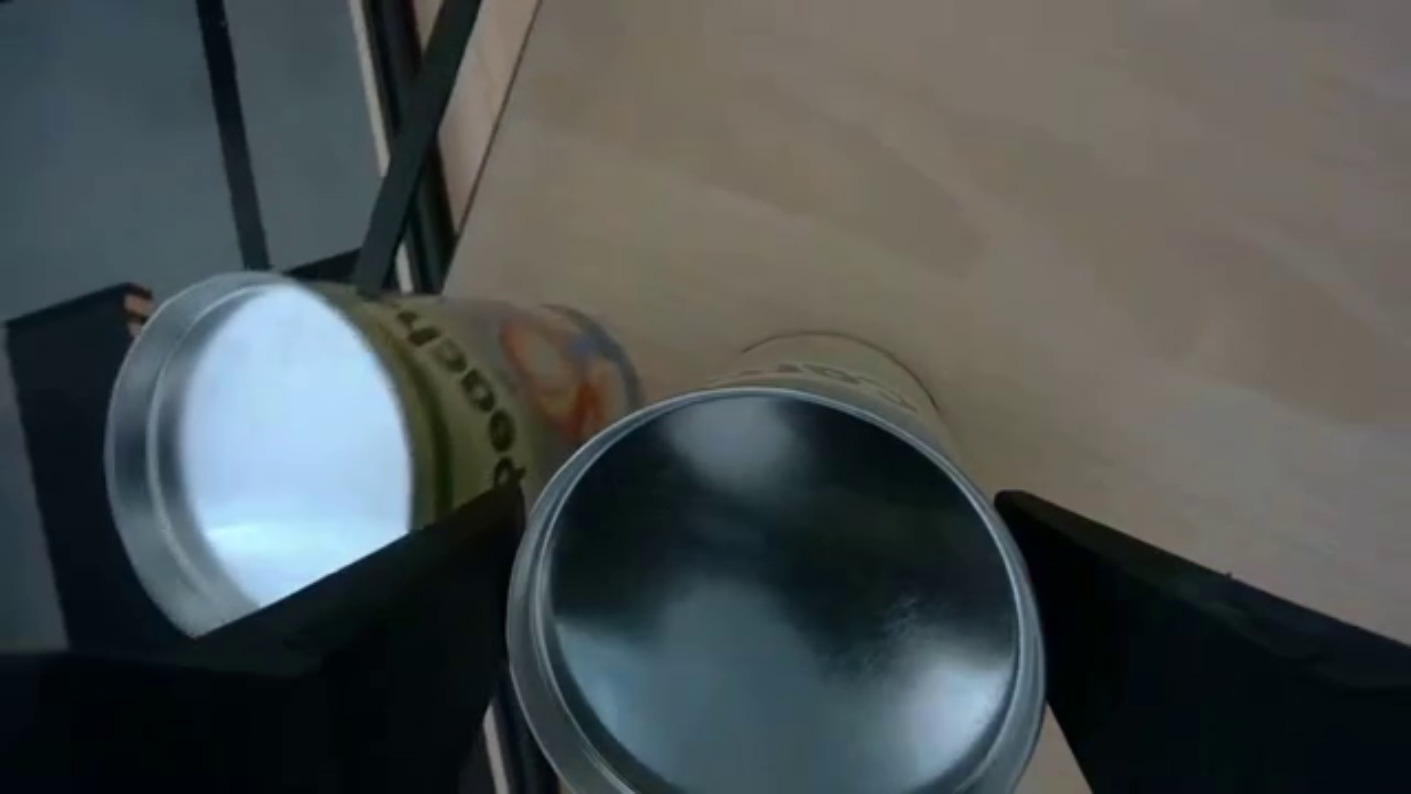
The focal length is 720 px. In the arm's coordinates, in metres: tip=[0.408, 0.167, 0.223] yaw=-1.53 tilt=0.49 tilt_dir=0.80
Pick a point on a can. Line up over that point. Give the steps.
Can: pixel (770, 585)
Where the gripper would land: (776, 528)
Error right in the picture ≈ 0.003 m
Error up in the picture ≈ -0.005 m
Picture right, in the arm's axes = (cos(yaw), sin(yaw)) = (cos(-1.53), sin(-1.53)) = (0.041, -0.999)
Picture up, in the arm's axes = (-sin(yaw), cos(yaw)) = (0.999, 0.041)
Move = error right × picture right + error up × picture up = 0.003 × (0.041, -0.999) + (-0.005) × (0.999, 0.041) = (-0.005, -0.003) m
New position = tip + move = (0.408, 0.167) + (-0.005, -0.003) = (0.403, 0.164) m
Distance to move = √((-0.005)² + (-0.003)²) = 0.006 m
Lined up already (within 0.02 m)? 0.006 < 0.02, so yes
